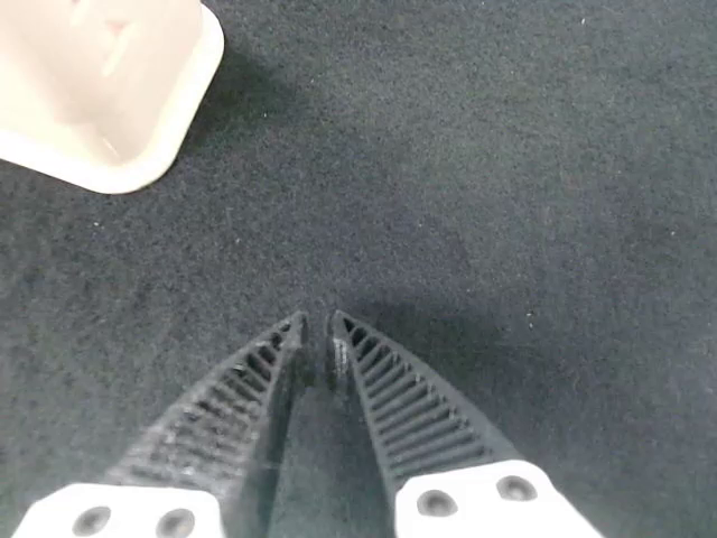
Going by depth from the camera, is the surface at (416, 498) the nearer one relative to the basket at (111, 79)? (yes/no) Yes.
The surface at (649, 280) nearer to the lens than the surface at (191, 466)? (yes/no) No.
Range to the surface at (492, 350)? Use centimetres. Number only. 13.9
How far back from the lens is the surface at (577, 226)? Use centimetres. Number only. 14.9
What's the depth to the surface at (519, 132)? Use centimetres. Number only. 15.6
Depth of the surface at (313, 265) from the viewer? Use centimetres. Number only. 14.2
